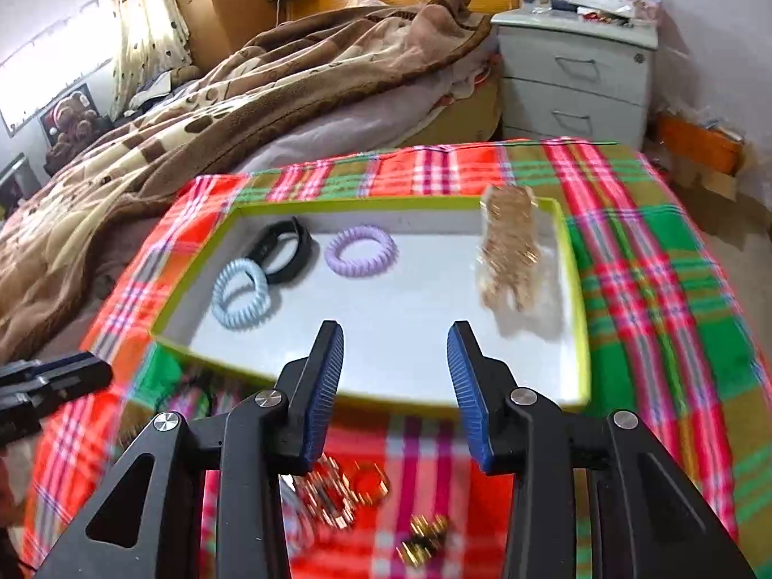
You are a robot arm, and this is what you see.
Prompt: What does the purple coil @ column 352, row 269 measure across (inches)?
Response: The purple coil @ column 352, row 269: about 2.1 in.

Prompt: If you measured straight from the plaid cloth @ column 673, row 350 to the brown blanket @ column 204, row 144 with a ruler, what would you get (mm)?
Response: The distance is about 647 mm.

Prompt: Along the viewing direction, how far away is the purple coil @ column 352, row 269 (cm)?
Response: Looks like 25.0 cm.

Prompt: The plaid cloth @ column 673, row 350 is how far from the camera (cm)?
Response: It's 15.5 cm away.

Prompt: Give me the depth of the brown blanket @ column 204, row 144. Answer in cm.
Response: About 50.9 cm from the camera.

